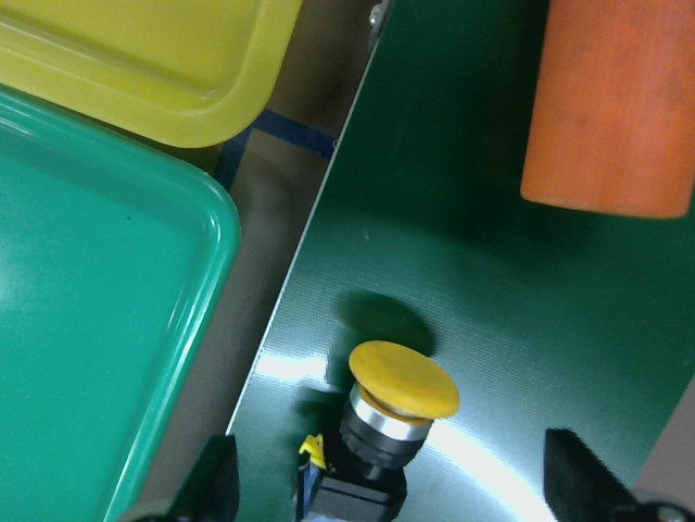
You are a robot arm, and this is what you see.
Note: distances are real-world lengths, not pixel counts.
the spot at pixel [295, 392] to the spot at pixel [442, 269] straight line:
6.9 cm
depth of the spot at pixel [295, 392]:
18.4 cm
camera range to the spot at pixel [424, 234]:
17.3 cm
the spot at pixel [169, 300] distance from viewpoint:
24.5 cm
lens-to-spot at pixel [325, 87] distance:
22.8 cm
